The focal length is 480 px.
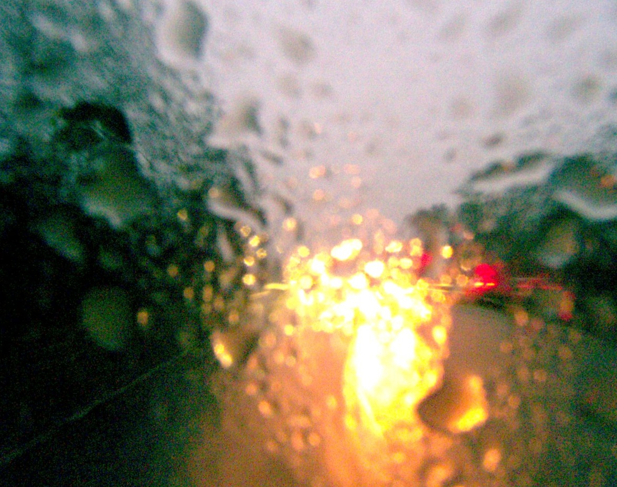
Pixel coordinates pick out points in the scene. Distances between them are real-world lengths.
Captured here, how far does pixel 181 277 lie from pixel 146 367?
1182 inches

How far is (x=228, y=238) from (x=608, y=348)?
46993mm

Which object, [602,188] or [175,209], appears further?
[602,188]

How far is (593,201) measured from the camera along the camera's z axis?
50.9 meters

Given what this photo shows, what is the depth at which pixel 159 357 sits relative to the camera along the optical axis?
10.1 metres

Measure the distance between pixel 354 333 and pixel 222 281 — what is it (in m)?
40.0

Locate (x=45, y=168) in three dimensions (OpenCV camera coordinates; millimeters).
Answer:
(-12035, -3371, 21590)

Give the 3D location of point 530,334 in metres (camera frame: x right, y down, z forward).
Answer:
(6.21, 2.59, 13.61)

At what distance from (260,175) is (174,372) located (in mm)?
38898

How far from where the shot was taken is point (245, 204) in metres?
45.6

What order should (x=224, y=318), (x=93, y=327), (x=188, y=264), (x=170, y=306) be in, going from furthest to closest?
(x=188, y=264) → (x=170, y=306) → (x=224, y=318) → (x=93, y=327)

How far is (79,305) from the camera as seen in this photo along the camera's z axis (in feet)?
67.3

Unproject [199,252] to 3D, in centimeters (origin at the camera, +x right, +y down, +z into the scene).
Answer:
(-1085, 90, 4596)

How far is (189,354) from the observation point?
1060 centimetres

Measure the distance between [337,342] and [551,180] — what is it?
59.6 m

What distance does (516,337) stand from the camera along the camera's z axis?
12820mm

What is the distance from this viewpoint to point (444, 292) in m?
32.5

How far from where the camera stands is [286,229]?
3.60m

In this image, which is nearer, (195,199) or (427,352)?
(427,352)

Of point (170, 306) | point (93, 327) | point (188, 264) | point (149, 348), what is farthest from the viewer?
point (188, 264)

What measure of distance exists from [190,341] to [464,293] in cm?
2012

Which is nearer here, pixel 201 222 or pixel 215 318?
pixel 215 318

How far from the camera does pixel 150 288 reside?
2932 cm
